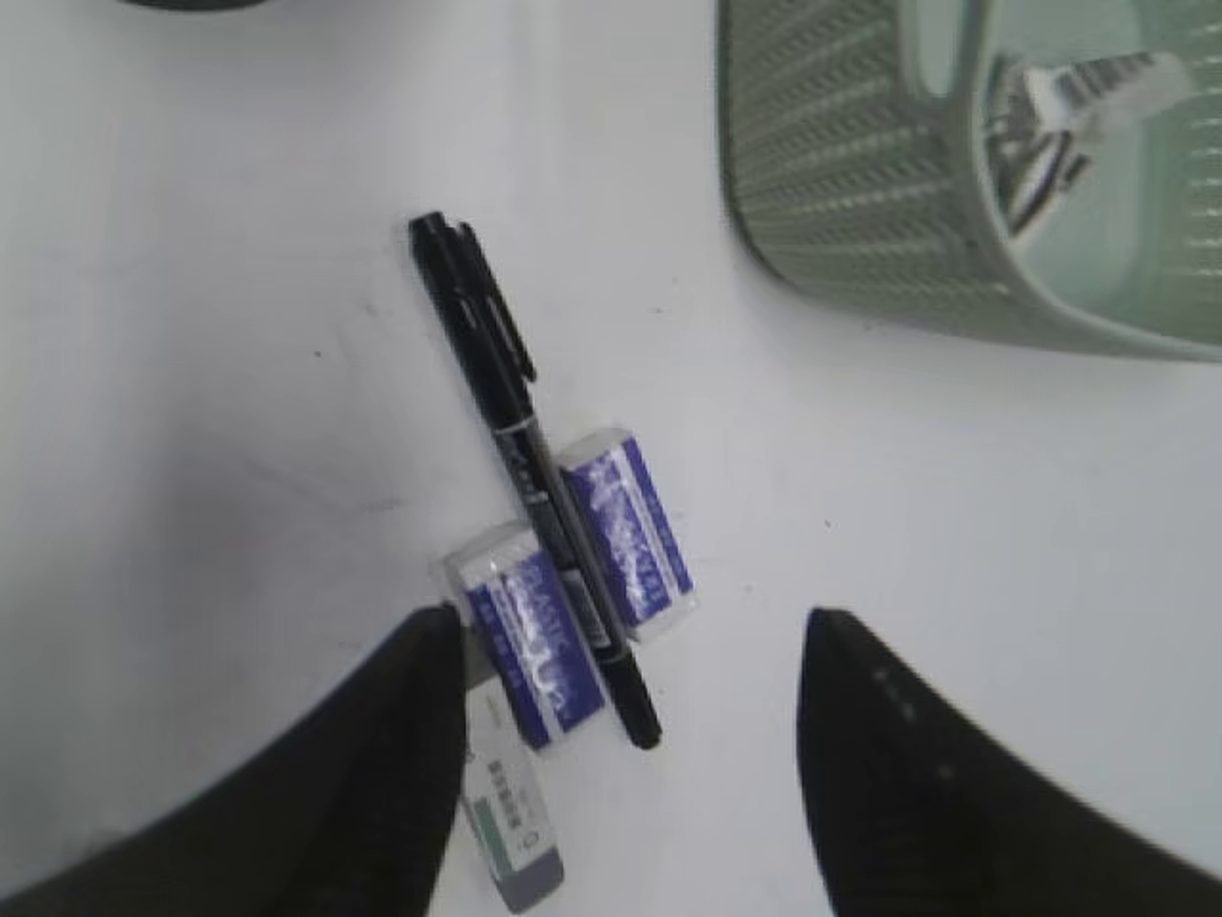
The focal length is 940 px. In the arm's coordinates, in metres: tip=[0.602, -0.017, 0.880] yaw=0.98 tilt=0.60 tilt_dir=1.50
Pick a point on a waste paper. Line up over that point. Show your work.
Waste paper: at (1060, 107)
Going straight down, the gripper lands at: (371, 537)
Offset right in the image ≈ 0.195 m
Offset up in the image ≈ 0.115 m
Image right, in the arm's axes = (cos(yaw), sin(yaw)) = (cos(0.98), sin(0.98)) = (0.557, 0.830)
Image up, in the arm's axes = (-sin(yaw), cos(yaw)) = (-0.830, 0.557)
Move = offset right · image right + offset up · image up = 0.195 · (0.557, 0.830) + 0.115 · (-0.830, 0.557) = (0.013, 0.226) m
Target = tip + move = (0.602, -0.017) + (0.013, 0.226) = (0.615, 0.209) m
Distance to move = √(0.013² + 0.226²) = 0.226 m
Lined up to begin with (within 0.02 m)? 0.226 ≥ 0.02, so no
